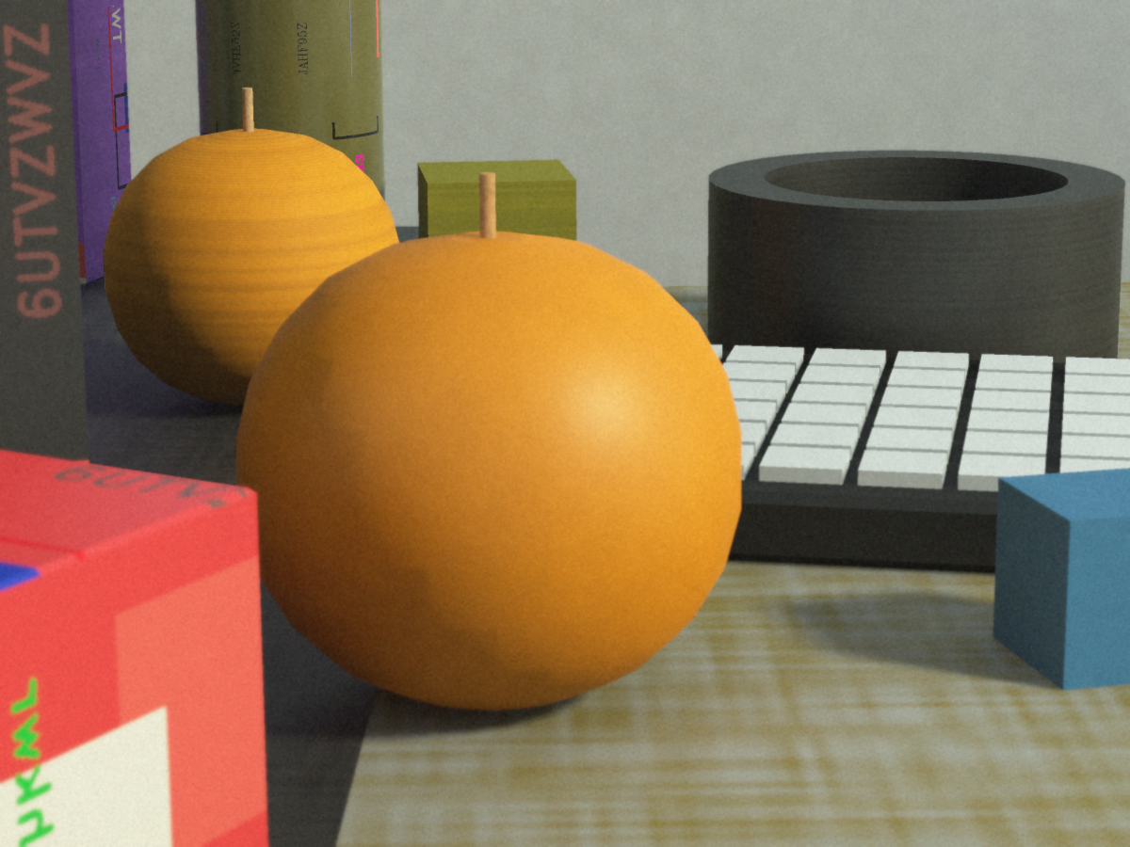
How far is the surface at [978, 282] located from the surface at [1081, 631]?
7.9 inches
How far does the camera sit from the surface at [959, 142]?
152.8 inches
distance from camera to the surface at [900, 182]?
28.1 inches
Can you measure the surface at [204, 803] to the surface at [181, 714]?
0.5 inches
At what distance from the camera does the surface at [978, 282] appear?
24.8 inches
How far is the surface at [1081, 631] from me, looking through this camera?
17.4 inches
